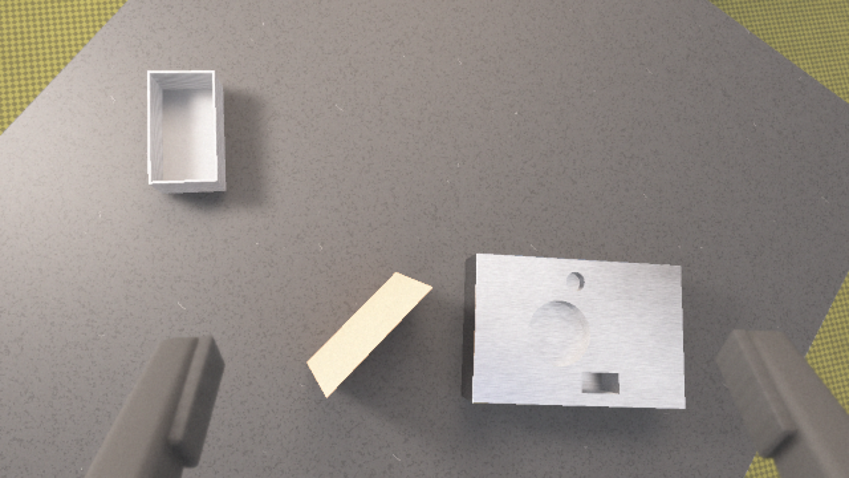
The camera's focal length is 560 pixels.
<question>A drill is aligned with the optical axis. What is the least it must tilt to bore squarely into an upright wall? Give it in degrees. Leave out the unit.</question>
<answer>78</answer>
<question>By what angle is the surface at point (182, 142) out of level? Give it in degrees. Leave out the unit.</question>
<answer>0</answer>
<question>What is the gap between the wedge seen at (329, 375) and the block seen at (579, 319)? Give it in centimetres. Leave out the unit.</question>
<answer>4.3</answer>
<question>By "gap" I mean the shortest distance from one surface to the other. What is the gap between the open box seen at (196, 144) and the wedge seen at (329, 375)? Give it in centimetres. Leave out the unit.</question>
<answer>15.9</answer>
